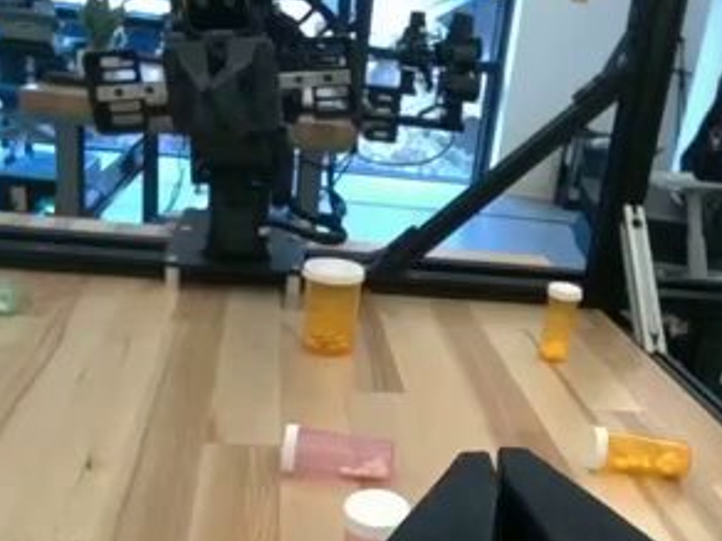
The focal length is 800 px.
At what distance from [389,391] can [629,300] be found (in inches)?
12.53

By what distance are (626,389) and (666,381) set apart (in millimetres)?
49

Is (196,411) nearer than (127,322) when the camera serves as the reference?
Yes

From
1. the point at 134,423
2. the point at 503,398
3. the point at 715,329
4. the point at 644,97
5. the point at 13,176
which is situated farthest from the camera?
the point at 13,176

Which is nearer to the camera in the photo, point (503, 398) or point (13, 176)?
point (503, 398)

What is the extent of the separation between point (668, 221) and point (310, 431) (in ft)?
7.031

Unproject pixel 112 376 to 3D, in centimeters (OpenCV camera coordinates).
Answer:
(-16.7, 7.3, 54.9)

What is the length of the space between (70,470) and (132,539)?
0.241 feet

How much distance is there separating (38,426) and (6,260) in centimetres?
31.4

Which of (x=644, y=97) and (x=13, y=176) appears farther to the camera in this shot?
(x=13, y=176)

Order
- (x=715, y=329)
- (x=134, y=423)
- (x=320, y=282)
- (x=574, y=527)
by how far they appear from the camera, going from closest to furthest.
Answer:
(x=574, y=527)
(x=134, y=423)
(x=320, y=282)
(x=715, y=329)

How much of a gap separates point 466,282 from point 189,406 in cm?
36.0

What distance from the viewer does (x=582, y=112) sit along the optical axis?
0.757 m

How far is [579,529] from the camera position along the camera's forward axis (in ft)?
0.247

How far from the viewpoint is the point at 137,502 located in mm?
410

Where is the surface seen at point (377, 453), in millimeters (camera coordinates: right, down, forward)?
(10, 108, 463)

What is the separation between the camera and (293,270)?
0.754 m

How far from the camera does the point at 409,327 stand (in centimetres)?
70.0

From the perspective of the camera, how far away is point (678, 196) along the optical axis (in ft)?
7.678

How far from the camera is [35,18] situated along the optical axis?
3.721m

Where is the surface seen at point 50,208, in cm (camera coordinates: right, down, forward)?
(-100.4, -19.4, 270.7)

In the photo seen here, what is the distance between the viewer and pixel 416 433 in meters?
0.512

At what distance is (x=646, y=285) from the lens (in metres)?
0.755
